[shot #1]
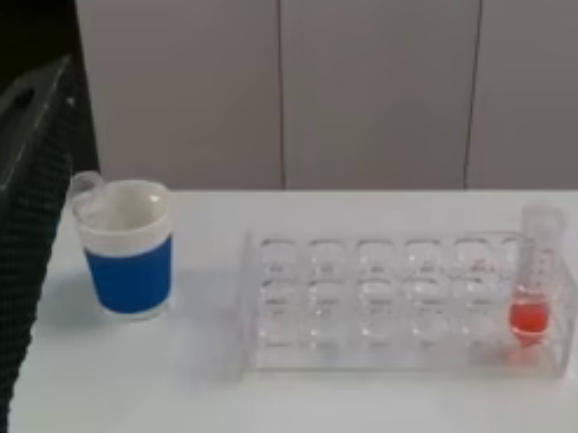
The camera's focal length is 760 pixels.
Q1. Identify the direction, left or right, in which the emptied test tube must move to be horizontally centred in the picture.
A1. left

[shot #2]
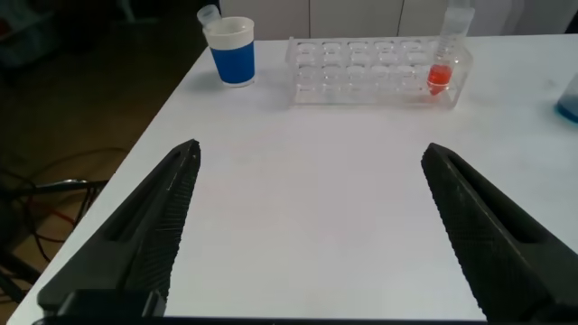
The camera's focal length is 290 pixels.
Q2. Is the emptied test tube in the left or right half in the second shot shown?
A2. right

